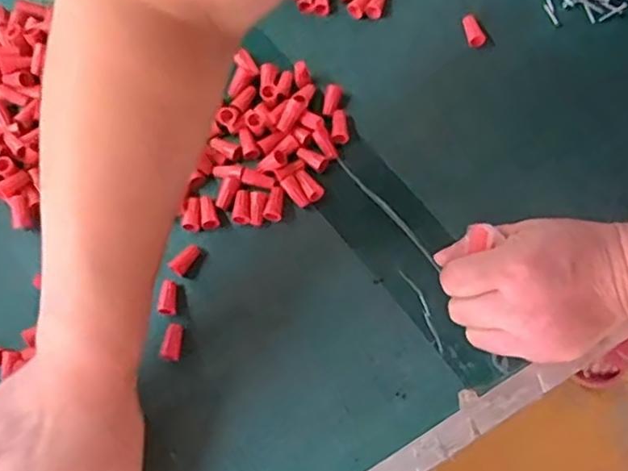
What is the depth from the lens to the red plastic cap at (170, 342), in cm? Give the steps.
Edges: (176, 322), (170, 361)
Actual size across the view ≈ 2.6 cm
Size in pixels = √((176 − 170)² + (361 − 322)²) = 39 px
Focal length ≈ 630 px
Distance = focal length × actual size ÷ size in pixels = 630 × 2.6 ÷ 39 = 42.0 cm
